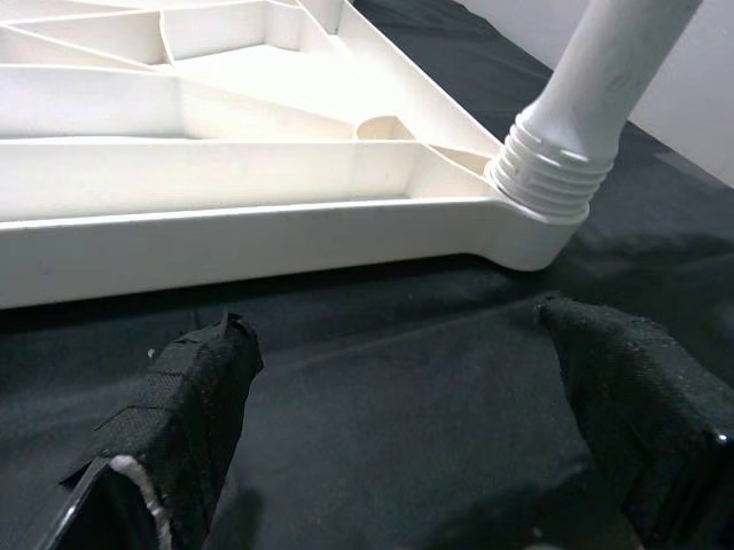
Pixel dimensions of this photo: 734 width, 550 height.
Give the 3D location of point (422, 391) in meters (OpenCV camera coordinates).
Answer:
(0.020, 0.044, 0.176)

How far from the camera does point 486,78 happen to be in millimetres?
447

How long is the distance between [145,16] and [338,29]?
17.0 cm

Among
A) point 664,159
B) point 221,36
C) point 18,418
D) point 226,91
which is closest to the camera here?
point 18,418

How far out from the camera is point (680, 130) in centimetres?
45.4

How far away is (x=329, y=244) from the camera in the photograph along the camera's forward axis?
195 millimetres

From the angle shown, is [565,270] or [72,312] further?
[565,270]

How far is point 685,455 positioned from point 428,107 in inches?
10.76

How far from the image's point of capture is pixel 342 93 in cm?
32.9

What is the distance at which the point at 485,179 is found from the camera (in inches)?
9.11

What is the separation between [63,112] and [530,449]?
253mm

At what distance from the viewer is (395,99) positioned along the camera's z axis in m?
0.327

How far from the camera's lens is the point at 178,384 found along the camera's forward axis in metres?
0.070

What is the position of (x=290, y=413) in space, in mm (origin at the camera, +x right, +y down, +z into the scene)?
(-27, 46, 156)

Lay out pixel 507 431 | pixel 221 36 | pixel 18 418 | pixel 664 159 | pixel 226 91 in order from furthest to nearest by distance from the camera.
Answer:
pixel 664 159, pixel 221 36, pixel 226 91, pixel 507 431, pixel 18 418

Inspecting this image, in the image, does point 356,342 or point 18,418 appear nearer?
point 18,418

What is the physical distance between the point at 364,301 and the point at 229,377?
122mm

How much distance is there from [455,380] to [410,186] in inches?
4.49

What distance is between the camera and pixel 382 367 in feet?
0.592

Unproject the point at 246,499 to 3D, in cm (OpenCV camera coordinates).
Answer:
(-3.5, 6.4, 13.3)

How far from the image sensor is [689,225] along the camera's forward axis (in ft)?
1.071

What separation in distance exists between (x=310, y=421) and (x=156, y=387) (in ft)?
0.303

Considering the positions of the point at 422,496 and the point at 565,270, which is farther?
the point at 565,270
